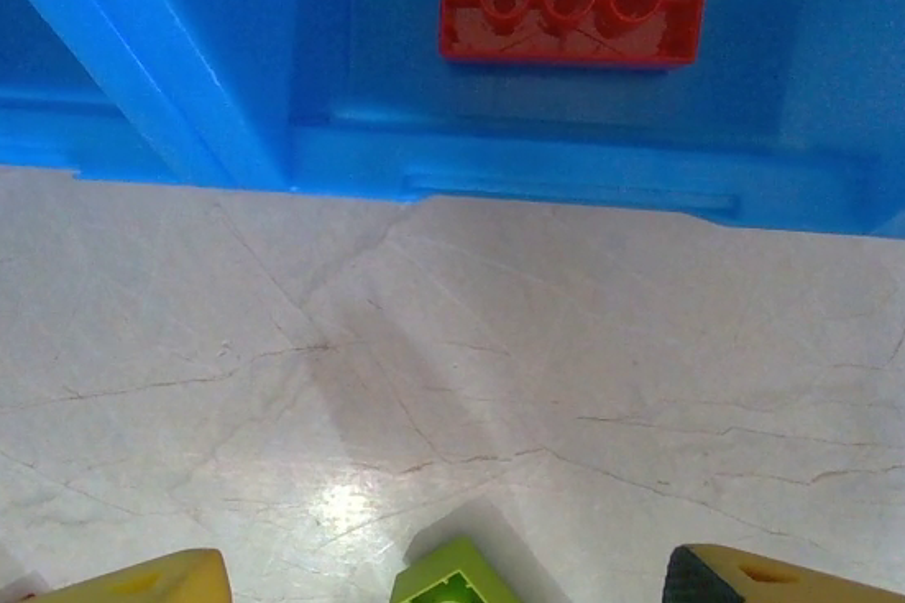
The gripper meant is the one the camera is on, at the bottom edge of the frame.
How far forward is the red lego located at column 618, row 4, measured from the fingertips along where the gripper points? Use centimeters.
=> about 11.3 cm
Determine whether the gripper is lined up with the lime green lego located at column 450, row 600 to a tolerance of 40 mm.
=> nope
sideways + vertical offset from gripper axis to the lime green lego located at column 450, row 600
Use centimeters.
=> 0.3 cm to the right, then 10.4 cm down
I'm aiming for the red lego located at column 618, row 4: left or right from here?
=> right
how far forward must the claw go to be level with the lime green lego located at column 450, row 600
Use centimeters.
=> about 9.0 cm
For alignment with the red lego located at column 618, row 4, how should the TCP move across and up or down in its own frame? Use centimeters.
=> 4.3 cm to the right, then 7.7 cm up
